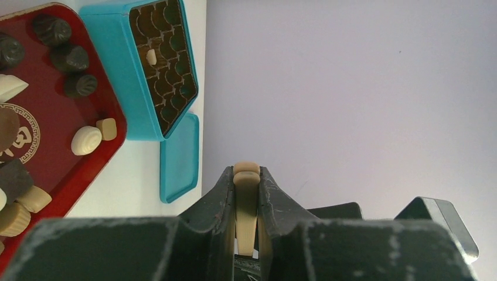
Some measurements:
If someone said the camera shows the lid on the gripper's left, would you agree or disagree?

Agree.

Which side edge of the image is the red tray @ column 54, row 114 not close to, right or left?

Right.

